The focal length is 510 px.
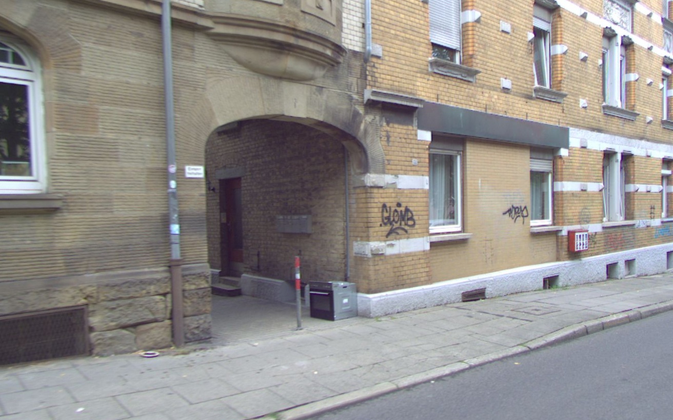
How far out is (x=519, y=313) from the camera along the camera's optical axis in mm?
8485

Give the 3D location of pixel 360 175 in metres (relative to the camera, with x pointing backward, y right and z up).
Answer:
(-8.42, 0.40, 0.55)

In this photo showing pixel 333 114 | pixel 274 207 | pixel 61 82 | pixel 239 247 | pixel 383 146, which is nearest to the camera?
pixel 61 82

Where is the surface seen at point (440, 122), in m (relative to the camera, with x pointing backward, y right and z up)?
(-9.50, 1.93, 1.56)

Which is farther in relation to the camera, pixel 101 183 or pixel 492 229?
pixel 492 229

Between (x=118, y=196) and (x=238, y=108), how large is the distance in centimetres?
195

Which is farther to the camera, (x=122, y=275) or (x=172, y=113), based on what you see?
(x=172, y=113)

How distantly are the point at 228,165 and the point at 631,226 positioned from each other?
11.9m

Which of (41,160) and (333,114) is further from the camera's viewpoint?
(333,114)

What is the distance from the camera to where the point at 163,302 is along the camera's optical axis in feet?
19.6

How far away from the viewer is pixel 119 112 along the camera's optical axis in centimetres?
573

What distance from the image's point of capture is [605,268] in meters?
13.9

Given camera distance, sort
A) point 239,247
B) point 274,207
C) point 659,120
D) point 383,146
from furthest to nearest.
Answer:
point 659,120, point 239,247, point 274,207, point 383,146

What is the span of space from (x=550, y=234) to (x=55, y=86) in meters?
10.9

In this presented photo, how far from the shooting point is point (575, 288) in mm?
11701

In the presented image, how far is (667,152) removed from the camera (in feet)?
55.9

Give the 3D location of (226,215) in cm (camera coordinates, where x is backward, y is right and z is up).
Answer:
(-1237, -268, -13)

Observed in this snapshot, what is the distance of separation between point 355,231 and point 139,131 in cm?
395

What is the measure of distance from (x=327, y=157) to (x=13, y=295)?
5.43 meters

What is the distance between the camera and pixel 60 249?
5.29 metres

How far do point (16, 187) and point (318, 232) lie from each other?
5137mm

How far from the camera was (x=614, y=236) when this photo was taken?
47.4 feet

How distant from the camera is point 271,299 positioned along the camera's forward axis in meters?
10.3
